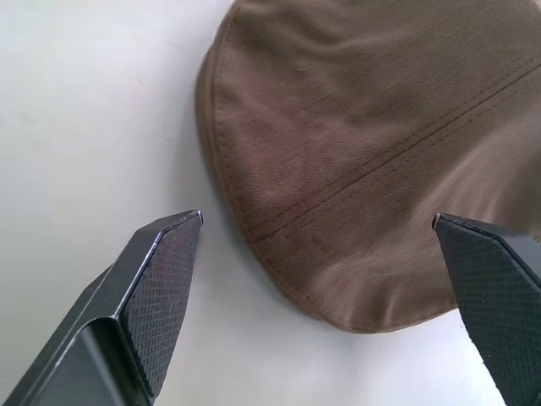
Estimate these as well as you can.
<question>Estimate how far from the lens the spot at [501, 187] is.
A: 15cm B: 8cm C: 4cm D: 28cm</question>
<answer>A</answer>
<question>depth check: the spot at [134, 202] vs the spot at [150, 312], which is farther
A: the spot at [150, 312] B: the spot at [134, 202]</question>
<answer>B</answer>
<question>Is the cap at [363, 144] at less than 18cm from the camera?
A: Yes B: No</question>
<answer>A</answer>
<question>Estimate the true distance between the spot at [238, 323] and the cap at [363, 144].
A: 4cm B: 7cm C: 2cm</question>
<answer>B</answer>
<question>Depth to the spot at [524, 107], please.
A: 7cm B: 3cm C: 13cm</question>
<answer>C</answer>
<question>Find the distance between the spot at [448, 97] and the camera.
A: 19cm B: 9cm C: 6cm D: 13cm</question>
<answer>D</answer>
<question>How far from the camera would you say the spot at [238, 323] is?
A: 16cm B: 11cm C: 7cm D: 25cm</question>
<answer>B</answer>
